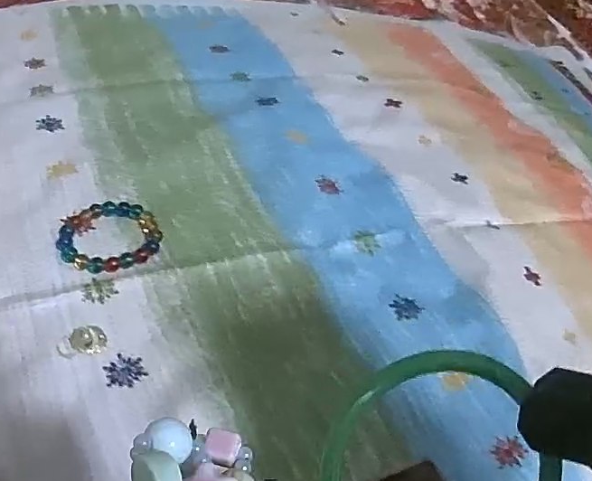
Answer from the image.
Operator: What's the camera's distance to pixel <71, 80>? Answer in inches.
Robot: 18.2 in
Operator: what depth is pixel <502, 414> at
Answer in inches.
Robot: 12.5 in
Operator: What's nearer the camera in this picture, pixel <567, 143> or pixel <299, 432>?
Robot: Pixel <299, 432>
